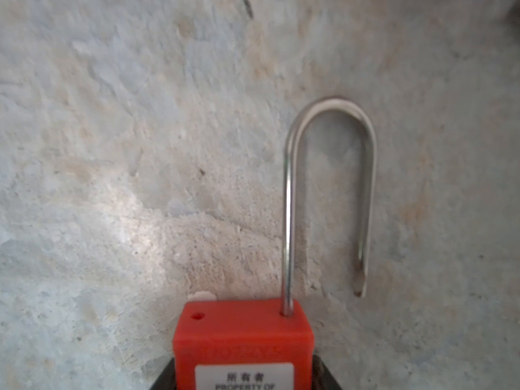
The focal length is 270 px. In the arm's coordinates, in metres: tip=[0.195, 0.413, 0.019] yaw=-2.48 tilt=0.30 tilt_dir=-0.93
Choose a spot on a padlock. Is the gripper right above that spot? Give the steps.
Padlock: at (243, 344)
Going straight down, the gripper lands at: (236, 374)
Gap right in the picture ≈ 0.002 m
Gap up in the picture ≈ 0.022 m
Picture right, in the arm's axes = (cos(yaw), sin(yaw)) = (cos(-2.48), sin(-2.48)) = (-0.789, -0.614)
Picture up, in the arm's axes = (-sin(yaw), cos(yaw)) = (0.614, -0.789)
Move = gap right · picture right + gap up · picture up = 0.002 · (-0.789, -0.614) + 0.022 · (0.614, -0.789) = (0.012, -0.019) m
New position = tip + move = (0.195, 0.413) + (0.012, -0.019) = (0.207, 0.394) m
Length of the move = √(0.012² + (-0.019)²) = 0.022 m
Lined up (within 0.02 m)? 0.022 ≥ 0.02, so no
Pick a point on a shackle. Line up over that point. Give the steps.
Shackle: at (328, 104)
Going straight down, the gripper lands at: (236, 374)
Gap right in the picture ≈ 0.027 m
Gap up in the picture ≈ 0.083 m
Picture right, in the arm's axes = (cos(yaw), sin(yaw)) = (cos(-2.48), sin(-2.48)) = (-0.789, -0.614)
Picture up, in the arm's axes = (-sin(yaw), cos(yaw)) = (0.614, -0.789)
Move = gap right · picture right + gap up · picture up = 0.027 · (-0.789, -0.614) + 0.083 · (0.614, -0.789) = (0.030, -0.082) m
New position = tip + move = (0.195, 0.413) + (0.030, -0.082) = (0.225, 0.331) m
Length of the move = √(0.030² + (-0.082)²) = 0.087 m
Lined up to begin with (within 0.02 m)? 0.087 ≥ 0.02, so no
